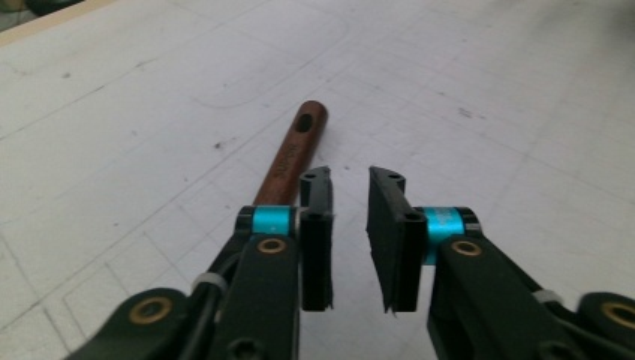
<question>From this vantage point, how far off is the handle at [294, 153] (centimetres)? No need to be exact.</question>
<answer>about 16cm</answer>
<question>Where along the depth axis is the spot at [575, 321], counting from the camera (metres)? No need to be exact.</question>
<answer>about 0.05m</answer>
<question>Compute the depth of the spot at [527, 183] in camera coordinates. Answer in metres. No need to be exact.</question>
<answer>about 0.16m</answer>
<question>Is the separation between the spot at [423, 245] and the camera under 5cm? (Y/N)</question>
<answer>N</answer>
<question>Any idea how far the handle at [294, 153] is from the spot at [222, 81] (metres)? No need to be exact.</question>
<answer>about 0.10m</answer>
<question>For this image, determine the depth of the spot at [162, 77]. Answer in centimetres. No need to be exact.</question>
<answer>about 23cm</answer>
